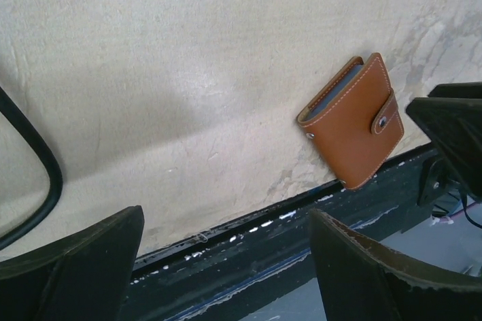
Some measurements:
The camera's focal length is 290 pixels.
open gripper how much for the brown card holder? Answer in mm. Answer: approx. 79 millimeters
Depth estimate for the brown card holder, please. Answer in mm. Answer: approx. 230 millimeters
